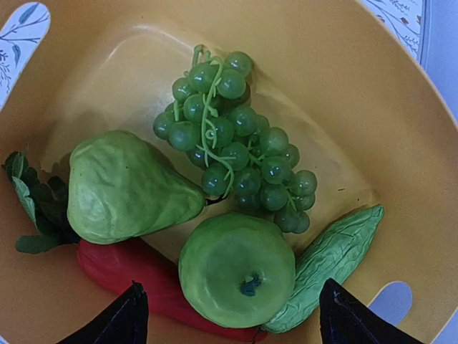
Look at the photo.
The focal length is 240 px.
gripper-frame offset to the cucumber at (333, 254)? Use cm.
The hand-frame displacement from the fingertips to the cucumber at (333, 254) is 7.5 cm right, 3.6 cm down and 5.7 cm forward.
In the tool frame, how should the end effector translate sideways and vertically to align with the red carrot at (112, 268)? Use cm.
It's 7.8 cm left and 3.0 cm down in the gripper's frame.
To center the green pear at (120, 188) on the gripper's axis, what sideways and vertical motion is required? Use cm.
It's 5.5 cm left and 3.2 cm up.
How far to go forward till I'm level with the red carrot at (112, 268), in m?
Still 0.037 m.
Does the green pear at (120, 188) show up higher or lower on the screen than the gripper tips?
In the photo, the green pear at (120, 188) appears higher than the gripper tips.
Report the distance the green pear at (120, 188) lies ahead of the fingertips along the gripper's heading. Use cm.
3.5 cm in the pointing direction.
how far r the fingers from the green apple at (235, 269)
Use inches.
Something like 1.0 in.
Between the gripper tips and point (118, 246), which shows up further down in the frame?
In the frame, the gripper tips appear further down.
